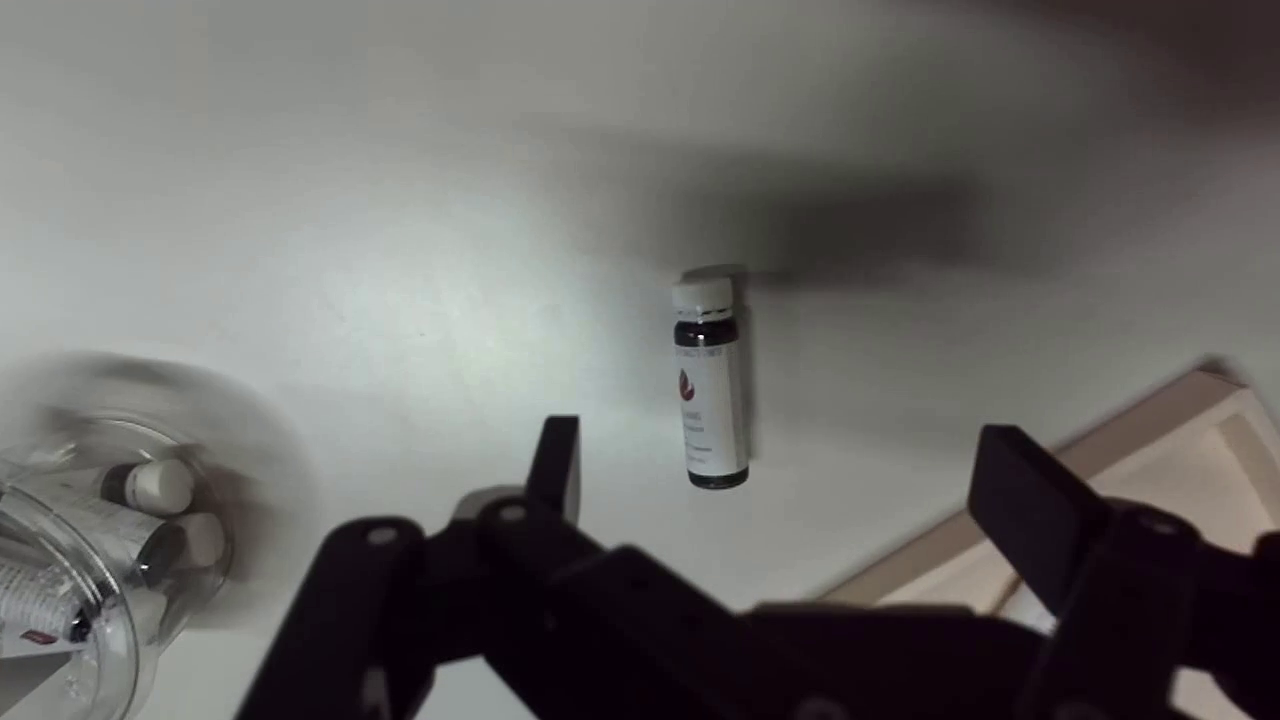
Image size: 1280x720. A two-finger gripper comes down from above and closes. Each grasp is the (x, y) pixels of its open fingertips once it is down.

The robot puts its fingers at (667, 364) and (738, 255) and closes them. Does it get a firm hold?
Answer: No

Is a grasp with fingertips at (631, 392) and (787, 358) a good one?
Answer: Yes

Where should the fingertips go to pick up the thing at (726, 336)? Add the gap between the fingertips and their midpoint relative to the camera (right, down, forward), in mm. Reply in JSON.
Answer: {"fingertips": [[651, 384], [766, 373]], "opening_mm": 44, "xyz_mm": [24, 6, 281]}

